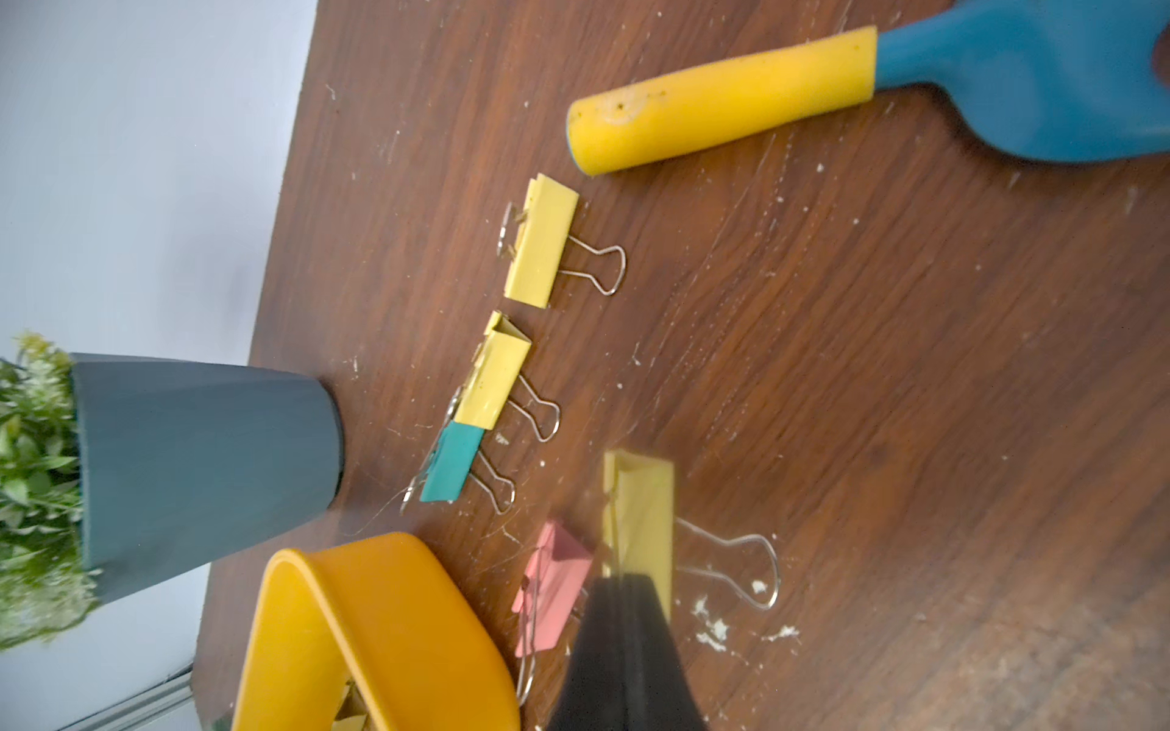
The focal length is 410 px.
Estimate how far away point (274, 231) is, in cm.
39.4
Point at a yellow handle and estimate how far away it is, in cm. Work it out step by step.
Position in the image: (680, 113)
Opposite edges: (569, 141), (875, 62)
Apparent span = sqrt((875 - 569)**2 + (141 - 62)**2) = 316 px
Real span ~ 9.8 cm
Distance from the camera = focal length * real span / apparent span = 410 * 9.8 / 316 = 12.7 cm
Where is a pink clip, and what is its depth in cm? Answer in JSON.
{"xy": [562, 559], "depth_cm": 17.6}
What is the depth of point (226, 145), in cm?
35.7
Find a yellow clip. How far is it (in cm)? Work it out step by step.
Position in the image: (506, 343)
Opposite edges: (473, 364), (514, 381)
Apparent span = sqrt((514 - 473)**2 + (381 - 364)**2) = 44 px
Real span ~ 2.1 cm
Distance from the camera = focal length * real span / apparent span = 410 * 2.1 / 44 = 19.6 cm
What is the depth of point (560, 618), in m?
0.189
